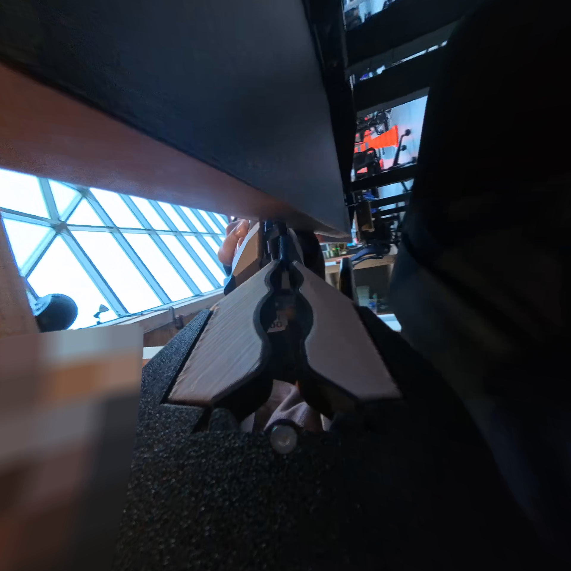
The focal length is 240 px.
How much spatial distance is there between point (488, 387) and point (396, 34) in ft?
2.092

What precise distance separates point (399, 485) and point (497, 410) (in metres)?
0.131

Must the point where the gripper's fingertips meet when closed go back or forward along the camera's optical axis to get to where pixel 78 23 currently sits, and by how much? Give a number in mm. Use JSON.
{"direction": "back", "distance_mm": 117}

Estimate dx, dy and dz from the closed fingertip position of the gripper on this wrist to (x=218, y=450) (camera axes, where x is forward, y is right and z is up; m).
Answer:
(-0.103, -0.013, -0.048)

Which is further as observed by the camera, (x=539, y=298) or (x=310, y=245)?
(x=310, y=245)

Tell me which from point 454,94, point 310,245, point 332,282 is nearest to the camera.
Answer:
point 454,94

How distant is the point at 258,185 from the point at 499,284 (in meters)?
0.176

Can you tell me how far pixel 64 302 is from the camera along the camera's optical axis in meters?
1.926

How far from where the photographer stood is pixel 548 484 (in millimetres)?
97

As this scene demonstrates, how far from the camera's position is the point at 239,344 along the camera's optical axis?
7.9cm

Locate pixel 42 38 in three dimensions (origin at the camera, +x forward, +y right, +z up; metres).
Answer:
(0.031, -0.032, 0.032)

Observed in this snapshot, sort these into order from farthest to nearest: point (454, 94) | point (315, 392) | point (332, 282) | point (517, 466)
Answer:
point (332, 282) → point (454, 94) → point (517, 466) → point (315, 392)

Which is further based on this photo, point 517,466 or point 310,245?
point 310,245

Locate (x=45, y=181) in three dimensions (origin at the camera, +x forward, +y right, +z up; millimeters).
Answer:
(3820, -3830, 1662)

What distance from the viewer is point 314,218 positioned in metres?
0.196

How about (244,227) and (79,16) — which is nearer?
(79,16)

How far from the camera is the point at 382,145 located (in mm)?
3551

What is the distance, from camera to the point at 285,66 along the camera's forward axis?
0.562 ft

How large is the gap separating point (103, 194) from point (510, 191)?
635.0 centimetres

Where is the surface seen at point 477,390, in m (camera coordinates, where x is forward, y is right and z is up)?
(0.147, 0.118, -0.064)

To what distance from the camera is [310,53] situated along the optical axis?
1.067 feet

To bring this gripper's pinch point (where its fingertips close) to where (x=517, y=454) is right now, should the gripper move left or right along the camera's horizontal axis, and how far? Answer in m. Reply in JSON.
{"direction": "right", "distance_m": 0.108}

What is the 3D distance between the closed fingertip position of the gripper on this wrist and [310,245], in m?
0.140

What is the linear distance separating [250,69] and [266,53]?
0.145ft

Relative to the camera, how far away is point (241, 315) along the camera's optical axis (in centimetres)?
9.2

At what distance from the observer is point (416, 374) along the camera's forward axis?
2.76 inches

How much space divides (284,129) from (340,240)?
527 mm
